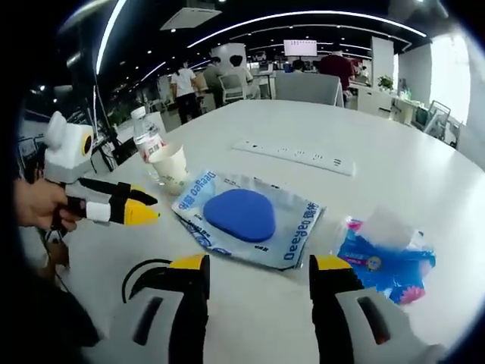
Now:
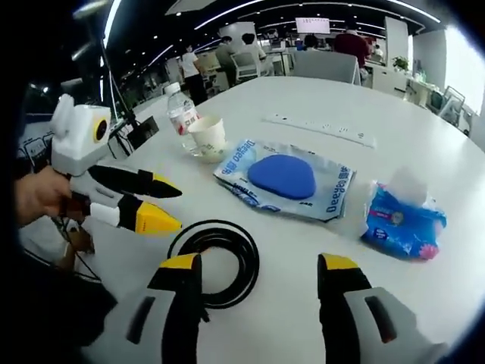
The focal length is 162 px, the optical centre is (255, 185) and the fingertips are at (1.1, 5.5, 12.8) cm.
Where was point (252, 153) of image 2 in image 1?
[212, 186]
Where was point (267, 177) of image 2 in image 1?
[222, 214]
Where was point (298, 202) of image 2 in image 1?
[254, 245]
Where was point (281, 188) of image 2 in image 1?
[236, 228]
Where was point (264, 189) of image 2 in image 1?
[219, 229]
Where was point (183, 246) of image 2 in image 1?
[134, 284]
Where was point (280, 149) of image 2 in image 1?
[242, 183]
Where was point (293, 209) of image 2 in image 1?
[246, 254]
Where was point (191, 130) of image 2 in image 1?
[151, 160]
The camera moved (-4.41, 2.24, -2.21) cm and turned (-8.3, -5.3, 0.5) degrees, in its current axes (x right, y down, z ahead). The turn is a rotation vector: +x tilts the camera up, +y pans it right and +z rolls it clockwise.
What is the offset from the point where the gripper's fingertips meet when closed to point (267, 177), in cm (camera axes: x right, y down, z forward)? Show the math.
Match in image 1: (222, 214)
Lens distortion: small
Corrected for the turn = (222, 214) rotated by (8.3, 5.3, -0.5) degrees = (238, 190)
Parallax in x = 238 - 267 = -29 px
Pixels from centre = 238 - 255 = -17 px
Depth = (focal length * move right - pixels from centre * move ahead) / parallax = (162 * (-4.41) - (-17) * (-2.21)) / (-29) = (-714.42 - 37.57) / (-29) = -751.99 / (-29) = 25.9 cm
Right of the camera = (x - centre x) * depth / focal length = (267 - 255) * 25.9 / 162 = 1.9 cm
Down from the camera = (y - centre y) * depth / focal length = (177 - 185) * 25.9 / 162 = -1.3 cm
Offset = (right, down, depth) - fingertips = (1.9, -1.3, 25.9) - (1.1, 5.5, 12.8) = (0.8, -6.8, 13.1) cm
If I closed now, would that point be between the fingertips? no
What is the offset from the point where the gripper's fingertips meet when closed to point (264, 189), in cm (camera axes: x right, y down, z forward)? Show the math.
Match in image 1: (219, 229)
Lens distortion: too large to triangulate
Estimated depth: about 24.8 cm
Right of the camera = (x - centre x) * depth / focal length = (264 - 255) * 24.8 / 162 = 1.4 cm
Down from the camera = (y - centre y) * depth / focal length = (189 - 185) * 24.8 / 162 = 0.6 cm
Offset = (right, down, depth) - fingertips = (1.4, 0.6, 24.8) - (1.1, 5.5, 12.8) = (0.3, -4.9, 12.0) cm
If I closed now, would that point be between the fingertips? no
